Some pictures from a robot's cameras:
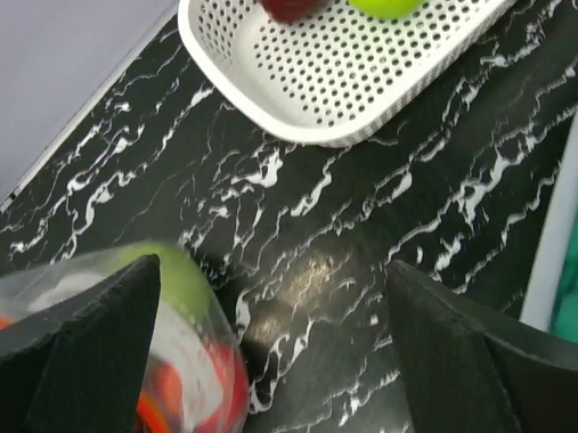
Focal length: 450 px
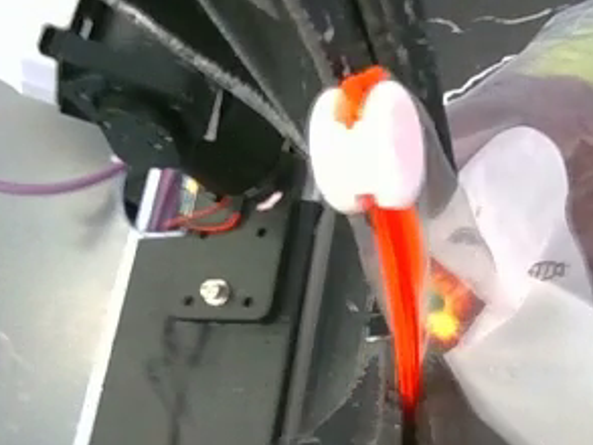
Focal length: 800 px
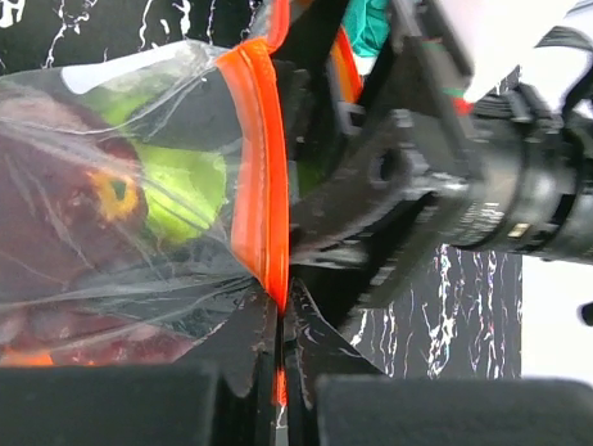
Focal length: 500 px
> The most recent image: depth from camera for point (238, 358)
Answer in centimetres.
About 8.5 centimeters from the camera.
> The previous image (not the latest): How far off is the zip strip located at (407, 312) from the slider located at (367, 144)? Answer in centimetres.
Somewhere around 2.5 centimeters.
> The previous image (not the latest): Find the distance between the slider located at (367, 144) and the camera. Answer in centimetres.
10.1 centimeters.
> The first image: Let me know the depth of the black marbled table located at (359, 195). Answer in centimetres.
Around 41.6 centimeters.
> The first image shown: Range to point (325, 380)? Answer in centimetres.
It's roughly 39.1 centimeters from the lens.
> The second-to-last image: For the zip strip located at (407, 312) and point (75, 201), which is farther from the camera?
Point (75, 201) is more distant.
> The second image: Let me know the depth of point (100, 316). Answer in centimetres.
Estimated at 50.0 centimeters.
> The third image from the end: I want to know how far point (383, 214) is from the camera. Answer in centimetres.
Approximately 40.6 centimeters.
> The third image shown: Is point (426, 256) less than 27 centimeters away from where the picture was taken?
yes
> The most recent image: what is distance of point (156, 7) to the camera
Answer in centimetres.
The depth is 39.3 centimeters.
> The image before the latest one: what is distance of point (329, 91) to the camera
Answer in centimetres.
Its depth is about 10.8 centimeters.
